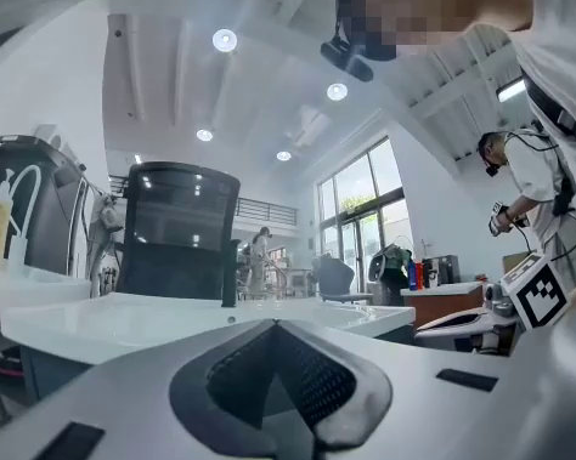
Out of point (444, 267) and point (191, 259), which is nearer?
point (191, 259)

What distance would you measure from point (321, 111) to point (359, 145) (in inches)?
63.80

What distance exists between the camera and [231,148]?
20.019 ft

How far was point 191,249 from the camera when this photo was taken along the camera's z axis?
71.0cm

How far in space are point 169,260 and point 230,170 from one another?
20.761 feet

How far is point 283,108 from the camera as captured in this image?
4.70 metres

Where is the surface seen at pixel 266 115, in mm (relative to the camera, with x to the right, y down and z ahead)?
(-613, -3478, 4971)

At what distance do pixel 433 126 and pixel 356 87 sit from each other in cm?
153.0

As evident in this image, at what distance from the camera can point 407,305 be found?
96.9 cm

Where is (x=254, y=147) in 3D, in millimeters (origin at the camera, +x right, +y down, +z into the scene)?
(-1177, -2972, 6122)

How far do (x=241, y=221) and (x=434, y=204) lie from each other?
5.71 m

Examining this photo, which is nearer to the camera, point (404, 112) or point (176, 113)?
point (404, 112)

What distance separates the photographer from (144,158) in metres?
4.90

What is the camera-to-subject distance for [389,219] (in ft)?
14.59

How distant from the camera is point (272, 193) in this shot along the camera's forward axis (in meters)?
7.21

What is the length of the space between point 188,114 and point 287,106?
3.19 meters

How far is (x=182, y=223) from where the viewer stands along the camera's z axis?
687 mm

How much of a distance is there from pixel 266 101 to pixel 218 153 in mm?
2556

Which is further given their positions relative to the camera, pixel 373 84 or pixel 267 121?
pixel 267 121

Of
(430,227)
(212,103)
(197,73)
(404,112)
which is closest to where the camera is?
(404,112)

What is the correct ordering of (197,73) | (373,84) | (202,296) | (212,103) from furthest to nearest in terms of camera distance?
1. (212,103)
2. (197,73)
3. (373,84)
4. (202,296)

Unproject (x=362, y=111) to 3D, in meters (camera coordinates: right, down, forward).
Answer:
(2.149, -3.352, 4.443)

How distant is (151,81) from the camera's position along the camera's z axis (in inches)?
139.31
